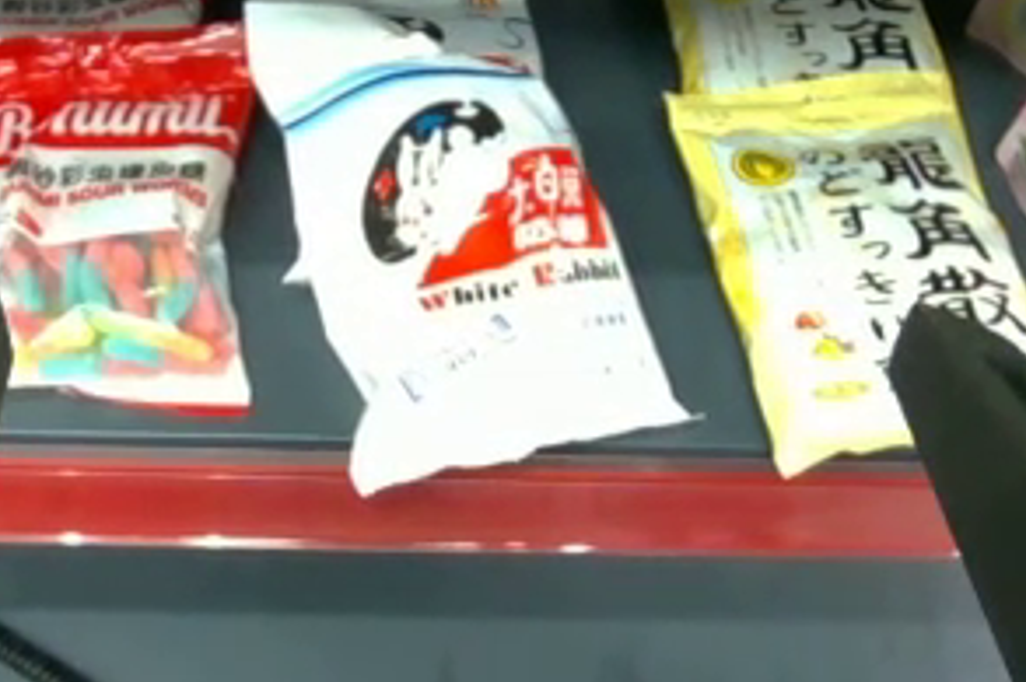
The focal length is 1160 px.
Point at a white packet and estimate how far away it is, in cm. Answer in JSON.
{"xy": [463, 264], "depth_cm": 44.5}
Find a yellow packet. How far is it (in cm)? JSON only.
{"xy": [852, 229], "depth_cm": 47.7}
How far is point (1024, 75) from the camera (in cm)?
55.8
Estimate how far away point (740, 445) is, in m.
0.447
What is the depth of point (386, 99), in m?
0.450
